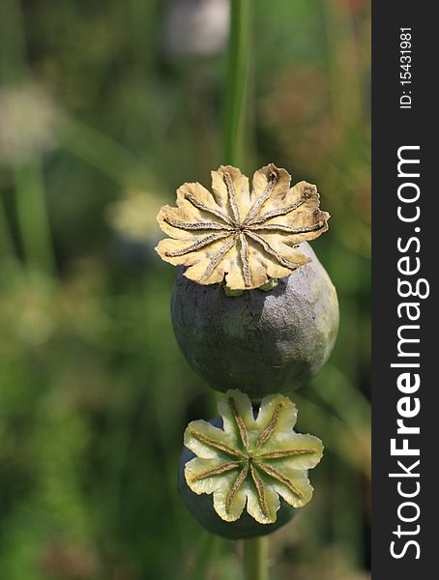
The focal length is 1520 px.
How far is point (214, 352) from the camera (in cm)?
30.5
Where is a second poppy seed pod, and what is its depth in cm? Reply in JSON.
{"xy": [258, 330], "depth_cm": 30.3}
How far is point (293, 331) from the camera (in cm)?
30.7
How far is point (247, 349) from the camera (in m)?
0.304
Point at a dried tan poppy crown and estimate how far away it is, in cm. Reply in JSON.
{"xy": [241, 227], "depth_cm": 30.4}
